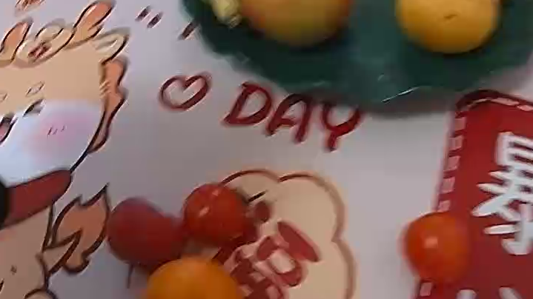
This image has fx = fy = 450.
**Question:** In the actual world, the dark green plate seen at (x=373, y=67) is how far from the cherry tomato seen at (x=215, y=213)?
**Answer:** Roughly 121 millimeters.

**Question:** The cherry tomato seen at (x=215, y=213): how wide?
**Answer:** Roughly 32 millimeters.

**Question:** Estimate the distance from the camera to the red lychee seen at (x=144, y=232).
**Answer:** Roughly 178 millimeters.

